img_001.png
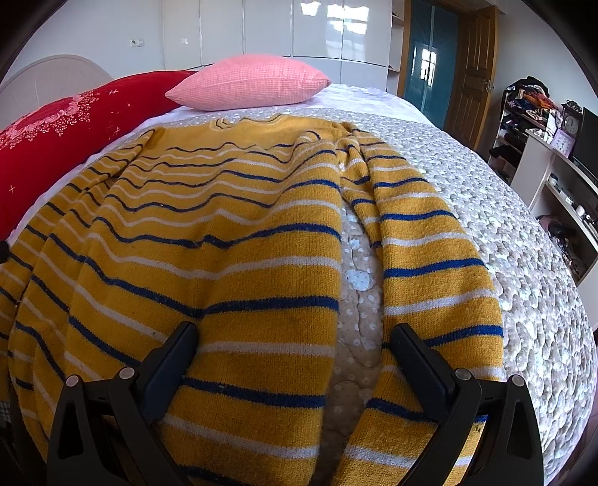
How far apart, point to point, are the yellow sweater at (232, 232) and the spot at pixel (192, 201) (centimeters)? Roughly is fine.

6

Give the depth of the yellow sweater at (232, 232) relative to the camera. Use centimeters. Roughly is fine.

14

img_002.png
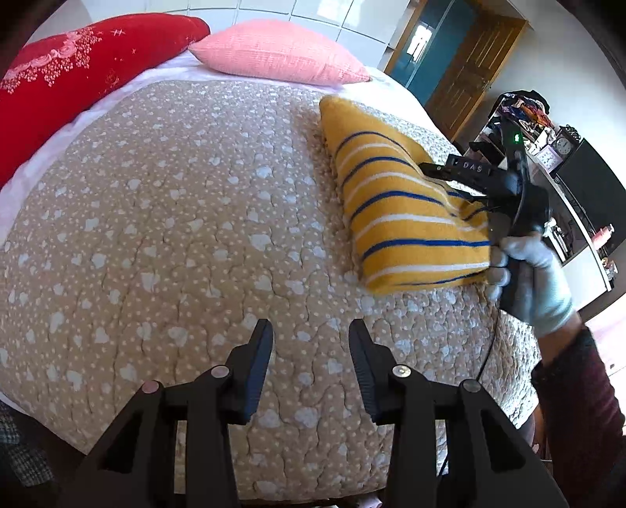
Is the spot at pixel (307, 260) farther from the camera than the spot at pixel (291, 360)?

Yep

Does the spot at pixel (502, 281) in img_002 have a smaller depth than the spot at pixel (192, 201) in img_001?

Nope

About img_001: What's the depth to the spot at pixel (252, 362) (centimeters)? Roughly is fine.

8

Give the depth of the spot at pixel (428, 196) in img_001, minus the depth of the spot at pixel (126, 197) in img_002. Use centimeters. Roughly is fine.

-4

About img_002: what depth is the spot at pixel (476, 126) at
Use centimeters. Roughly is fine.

173

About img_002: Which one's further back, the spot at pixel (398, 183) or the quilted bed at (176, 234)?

spot at pixel (398, 183)

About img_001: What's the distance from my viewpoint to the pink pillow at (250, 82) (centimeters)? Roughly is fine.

42

